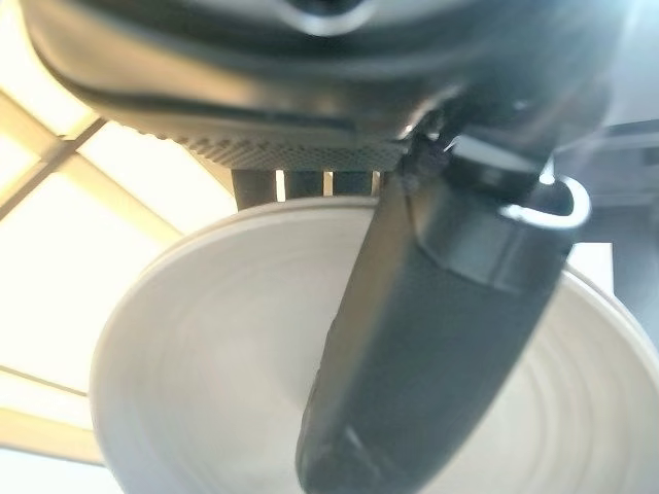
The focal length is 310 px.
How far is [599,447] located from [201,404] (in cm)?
16.0

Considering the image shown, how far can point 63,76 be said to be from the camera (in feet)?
0.160

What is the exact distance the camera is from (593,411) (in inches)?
4.39

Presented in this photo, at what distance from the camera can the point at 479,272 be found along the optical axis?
5.2 cm

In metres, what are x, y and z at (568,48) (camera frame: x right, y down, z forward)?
(0.033, -0.031, 0.045)

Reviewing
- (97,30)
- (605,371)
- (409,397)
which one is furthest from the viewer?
(605,371)

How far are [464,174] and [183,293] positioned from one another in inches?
4.02

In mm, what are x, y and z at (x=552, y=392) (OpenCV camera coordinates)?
(77, 48, 116)

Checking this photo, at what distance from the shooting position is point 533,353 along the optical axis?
0.367 ft

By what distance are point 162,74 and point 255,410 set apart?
0.131 metres

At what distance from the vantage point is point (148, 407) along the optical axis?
5.31 inches

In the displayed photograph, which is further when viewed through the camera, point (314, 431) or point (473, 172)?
point (314, 431)

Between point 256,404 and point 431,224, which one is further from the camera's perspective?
point 256,404

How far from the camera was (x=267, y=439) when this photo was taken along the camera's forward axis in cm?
14.1

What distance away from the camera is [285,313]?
0.391 feet

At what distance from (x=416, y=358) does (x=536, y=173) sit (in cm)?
4.0

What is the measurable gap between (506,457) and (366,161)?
0.437ft

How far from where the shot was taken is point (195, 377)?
13.5cm

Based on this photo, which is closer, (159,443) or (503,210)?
(503,210)

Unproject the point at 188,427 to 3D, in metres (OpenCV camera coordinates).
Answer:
(-0.070, 0.075, 0.142)

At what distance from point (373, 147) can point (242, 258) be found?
0.059m

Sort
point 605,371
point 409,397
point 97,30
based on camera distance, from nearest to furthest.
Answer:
point 97,30 < point 409,397 < point 605,371

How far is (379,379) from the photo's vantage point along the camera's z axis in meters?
0.066
